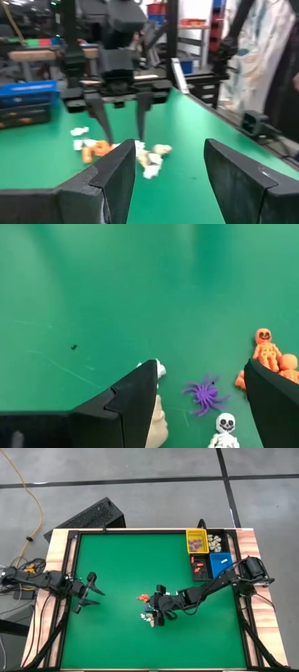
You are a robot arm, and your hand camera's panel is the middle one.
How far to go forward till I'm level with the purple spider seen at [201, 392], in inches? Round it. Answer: About 2 in along the axis.
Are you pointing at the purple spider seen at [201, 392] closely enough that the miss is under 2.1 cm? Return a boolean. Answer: False
